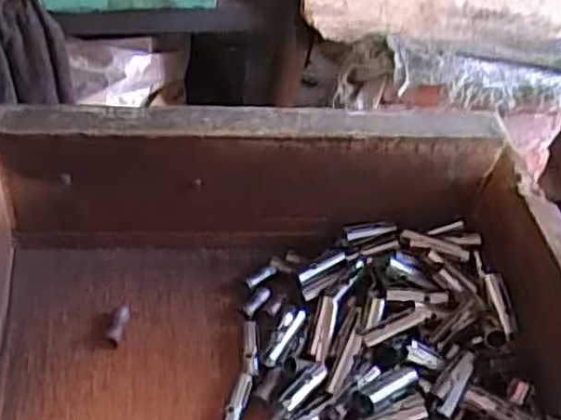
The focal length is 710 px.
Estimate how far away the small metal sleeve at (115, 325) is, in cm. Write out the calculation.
Edges: (124, 303), (109, 345)
Physical size ≈ 2.7 cm
Size in pixels = √((124 − 109)² + (345 − 303)²) = 45 px
Distance from the camera = focal length × physical size / size in pixels = 710 × 2.7 / 45 = 42.6 cm
